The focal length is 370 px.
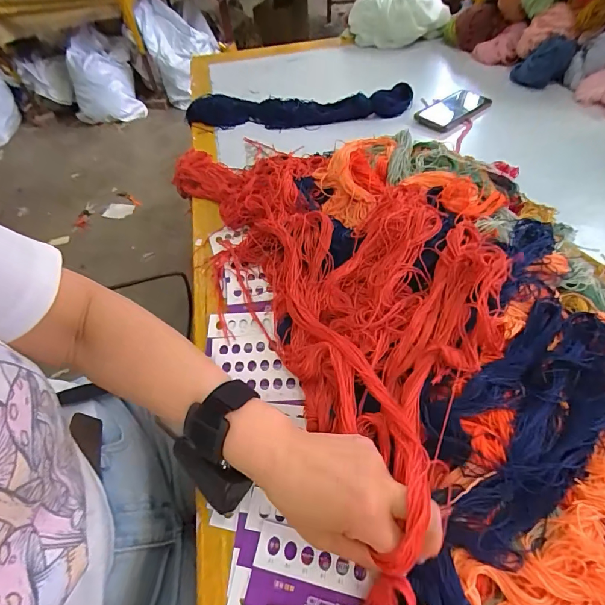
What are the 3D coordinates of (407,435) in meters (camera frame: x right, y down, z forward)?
(0.080, 0.102, 0.278)

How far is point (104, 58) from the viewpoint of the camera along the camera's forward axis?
2.254m

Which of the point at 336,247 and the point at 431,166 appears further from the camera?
the point at 431,166

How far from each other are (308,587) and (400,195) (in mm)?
375

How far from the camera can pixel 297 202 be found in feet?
1.592

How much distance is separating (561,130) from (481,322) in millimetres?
596

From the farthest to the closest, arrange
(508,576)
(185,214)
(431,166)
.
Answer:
(185,214)
(431,166)
(508,576)

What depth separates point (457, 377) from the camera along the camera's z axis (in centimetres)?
31.1

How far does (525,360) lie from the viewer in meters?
0.316

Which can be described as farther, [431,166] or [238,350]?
[431,166]

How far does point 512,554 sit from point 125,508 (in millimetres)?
314

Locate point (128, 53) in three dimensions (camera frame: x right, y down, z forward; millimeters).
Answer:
(-1086, -1557, 2285)

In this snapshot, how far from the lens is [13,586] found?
187 mm

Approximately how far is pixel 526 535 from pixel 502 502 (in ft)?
0.078

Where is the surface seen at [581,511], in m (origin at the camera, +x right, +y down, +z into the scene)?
(0.192, 0.144, 0.253)

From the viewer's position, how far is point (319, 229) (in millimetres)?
428

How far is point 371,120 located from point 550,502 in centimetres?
69.0

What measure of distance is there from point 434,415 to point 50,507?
274 mm

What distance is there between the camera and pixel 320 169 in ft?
1.727

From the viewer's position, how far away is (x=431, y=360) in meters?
0.318

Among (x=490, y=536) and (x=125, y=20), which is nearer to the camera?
(x=490, y=536)

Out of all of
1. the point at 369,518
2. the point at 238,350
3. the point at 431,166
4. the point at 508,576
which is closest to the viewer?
the point at 369,518

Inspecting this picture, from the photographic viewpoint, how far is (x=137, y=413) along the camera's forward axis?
44.3 cm
